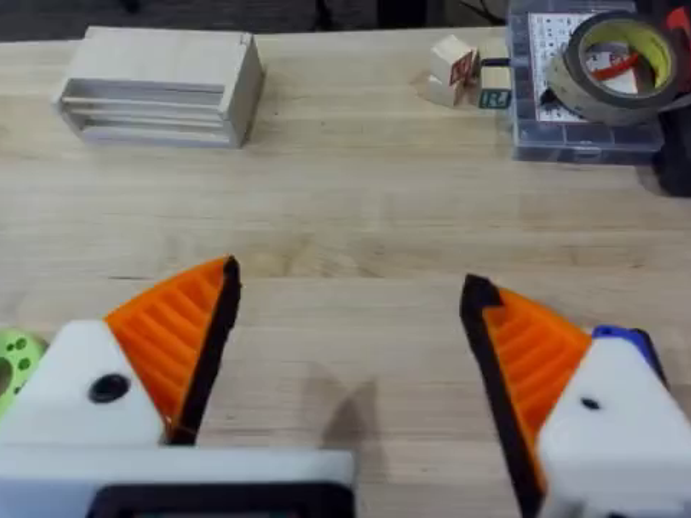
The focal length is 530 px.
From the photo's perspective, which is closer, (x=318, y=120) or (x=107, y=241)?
(x=107, y=241)

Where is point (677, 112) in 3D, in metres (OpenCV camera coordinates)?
(0.292, -0.129, 0.461)

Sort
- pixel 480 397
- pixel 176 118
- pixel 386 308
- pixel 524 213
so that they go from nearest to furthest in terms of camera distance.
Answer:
1. pixel 480 397
2. pixel 386 308
3. pixel 524 213
4. pixel 176 118

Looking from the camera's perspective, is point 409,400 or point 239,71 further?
point 239,71

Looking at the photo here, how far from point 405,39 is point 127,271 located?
394 millimetres

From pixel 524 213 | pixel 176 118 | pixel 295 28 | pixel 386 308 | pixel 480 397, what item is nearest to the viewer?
pixel 480 397

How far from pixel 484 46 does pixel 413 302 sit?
0.30 meters

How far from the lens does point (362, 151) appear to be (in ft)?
1.75

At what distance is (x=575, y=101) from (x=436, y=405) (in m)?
0.30

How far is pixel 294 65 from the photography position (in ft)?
1.95

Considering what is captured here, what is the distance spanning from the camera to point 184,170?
1.759ft

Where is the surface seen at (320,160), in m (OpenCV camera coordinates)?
(-0.026, -0.100, 0.531)

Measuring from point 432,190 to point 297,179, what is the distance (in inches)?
5.25

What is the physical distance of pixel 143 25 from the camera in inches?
77.83

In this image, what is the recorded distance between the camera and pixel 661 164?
48.1cm

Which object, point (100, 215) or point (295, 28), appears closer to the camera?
point (100, 215)

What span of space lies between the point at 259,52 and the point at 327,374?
15.18 inches

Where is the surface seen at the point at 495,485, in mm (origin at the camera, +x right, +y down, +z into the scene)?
(111, 167, 390)

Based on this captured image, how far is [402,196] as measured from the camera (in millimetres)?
506

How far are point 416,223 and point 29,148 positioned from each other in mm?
421

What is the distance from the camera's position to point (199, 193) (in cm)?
52.2

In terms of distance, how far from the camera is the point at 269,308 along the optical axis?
463 millimetres

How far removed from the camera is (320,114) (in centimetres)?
55.8
